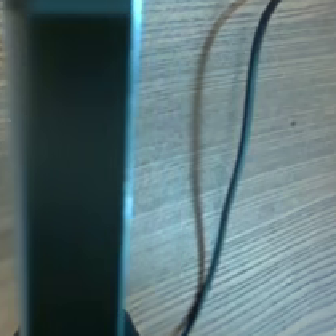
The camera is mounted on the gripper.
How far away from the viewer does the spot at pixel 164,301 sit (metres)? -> Maybe 0.287 metres.
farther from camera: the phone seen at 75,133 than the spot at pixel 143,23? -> no
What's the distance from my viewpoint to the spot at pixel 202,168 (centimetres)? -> The camera is 26.9 centimetres from the spot at pixel 202,168.
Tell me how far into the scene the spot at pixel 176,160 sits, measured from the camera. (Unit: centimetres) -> It's about 25.4 centimetres away.
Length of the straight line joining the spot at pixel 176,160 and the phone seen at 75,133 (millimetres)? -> About 206 millimetres, straight-line.
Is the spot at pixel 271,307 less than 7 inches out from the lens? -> no
